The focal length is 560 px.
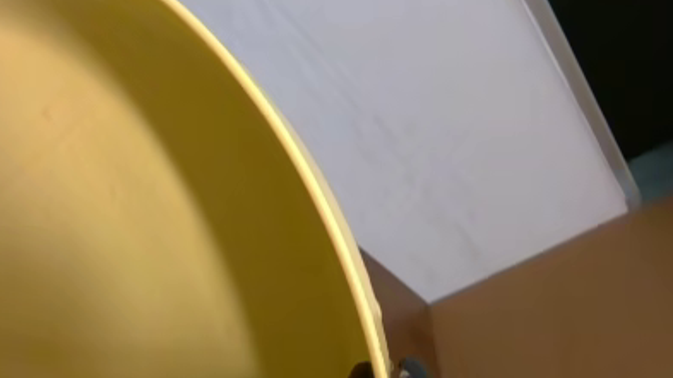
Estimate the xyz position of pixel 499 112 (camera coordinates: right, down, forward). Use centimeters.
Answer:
(19.8, -9.4, 66.6)

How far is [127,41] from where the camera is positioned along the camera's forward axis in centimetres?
11.7

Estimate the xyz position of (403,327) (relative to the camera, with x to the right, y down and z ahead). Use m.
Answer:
(0.099, 0.203, 0.805)

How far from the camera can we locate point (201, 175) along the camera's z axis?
0.396 feet

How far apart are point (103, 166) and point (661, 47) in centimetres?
71.8

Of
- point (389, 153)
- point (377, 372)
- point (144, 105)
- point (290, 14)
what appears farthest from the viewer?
point (389, 153)

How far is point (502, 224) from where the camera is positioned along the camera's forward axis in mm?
812

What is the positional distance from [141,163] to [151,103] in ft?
0.046

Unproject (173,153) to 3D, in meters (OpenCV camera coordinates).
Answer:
(-0.035, -0.008, 0.123)

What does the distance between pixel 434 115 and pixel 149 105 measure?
1.858 feet

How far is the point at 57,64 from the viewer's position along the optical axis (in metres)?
0.128

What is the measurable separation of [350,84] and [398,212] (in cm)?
22.7

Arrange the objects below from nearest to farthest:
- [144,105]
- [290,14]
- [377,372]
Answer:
[377,372] < [144,105] < [290,14]

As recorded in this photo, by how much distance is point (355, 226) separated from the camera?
790 millimetres

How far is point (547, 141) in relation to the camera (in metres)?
0.703

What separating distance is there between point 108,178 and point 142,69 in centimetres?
2.7

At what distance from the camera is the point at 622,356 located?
69.6 cm

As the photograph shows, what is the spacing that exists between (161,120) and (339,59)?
1.625 feet

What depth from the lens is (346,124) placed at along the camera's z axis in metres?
0.662

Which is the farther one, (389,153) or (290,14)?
(389,153)

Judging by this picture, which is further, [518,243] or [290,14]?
[518,243]

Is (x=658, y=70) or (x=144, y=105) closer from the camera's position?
(x=144, y=105)

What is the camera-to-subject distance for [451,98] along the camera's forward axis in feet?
2.121
